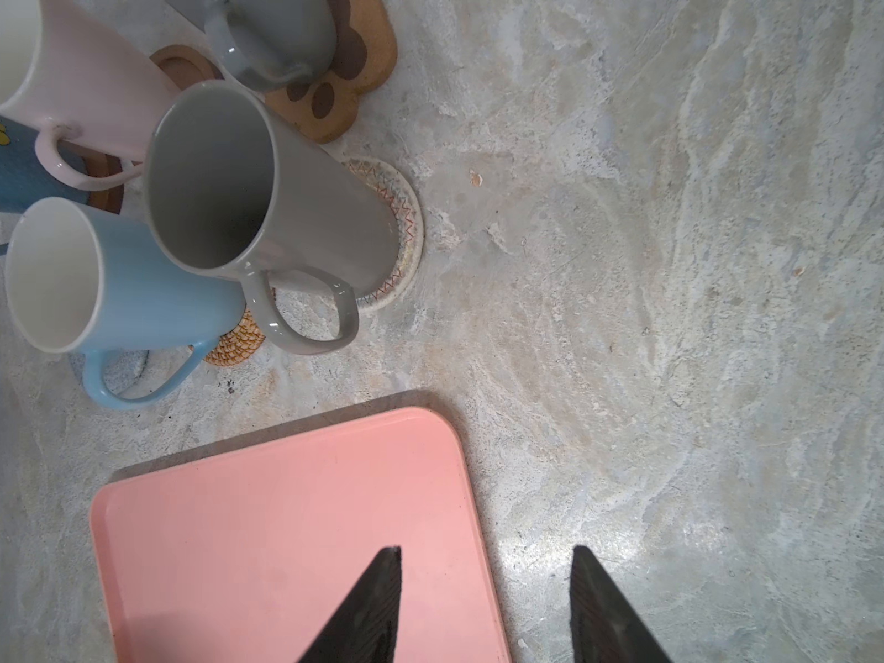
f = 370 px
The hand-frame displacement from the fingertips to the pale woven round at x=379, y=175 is 6.7 cm to the left, 7.6 cm up and 23.7 cm forward.
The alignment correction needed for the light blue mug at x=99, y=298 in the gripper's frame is 20.5 cm to the left and 2.3 cm up.
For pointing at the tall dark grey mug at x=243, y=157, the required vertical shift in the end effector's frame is up.
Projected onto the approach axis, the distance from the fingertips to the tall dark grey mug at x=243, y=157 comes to 16.8 cm.
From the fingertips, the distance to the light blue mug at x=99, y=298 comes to 24.8 cm.
